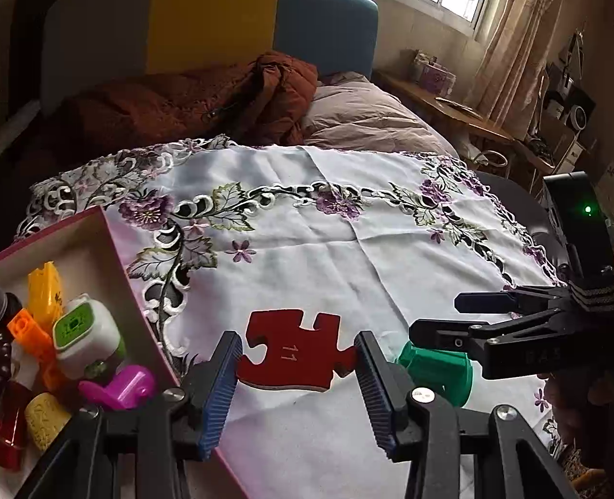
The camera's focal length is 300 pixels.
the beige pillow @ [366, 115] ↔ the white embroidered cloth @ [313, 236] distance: 46.0 cm.
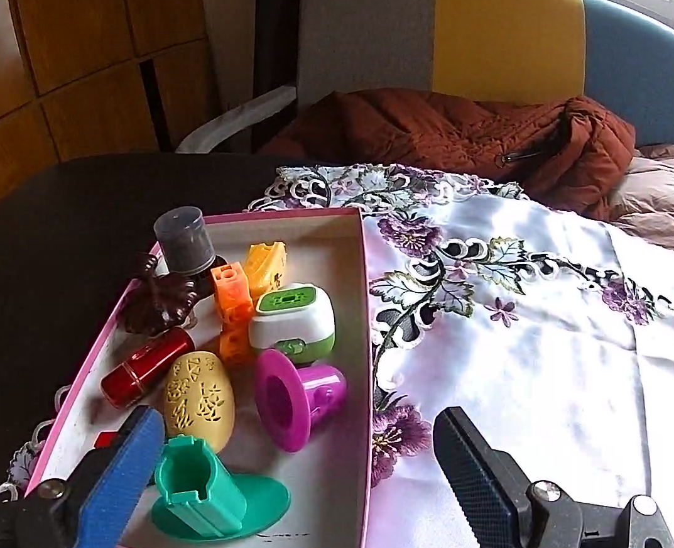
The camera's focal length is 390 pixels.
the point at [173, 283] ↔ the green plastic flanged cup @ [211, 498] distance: 17.9 cm.
